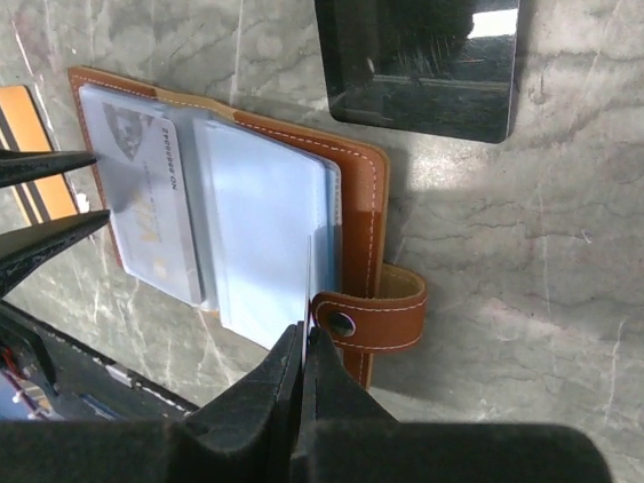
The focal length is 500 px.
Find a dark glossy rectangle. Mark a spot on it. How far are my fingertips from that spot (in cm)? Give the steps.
Where the fingertips would meet: pixel (307, 335), depth ~ 14.9 cm
Dark glossy rectangle: pixel (422, 63), depth ~ 12.5 cm
Ahead = object depth - fingertip depth = 12.5 - 14.9 = -2.4 cm
Right of the fingertips ~ 3.0 cm
Down from the fingertips ~ -7.2 cm
Straight-line distance = sqrt(ahead**2 + right**2 + down**2) = sqrt((-2.4)**2 + 3.0**2 + (-7.2)**2) = 8.2 cm
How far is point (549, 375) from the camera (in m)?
0.15
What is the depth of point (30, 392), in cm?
52.3
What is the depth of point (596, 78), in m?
0.11
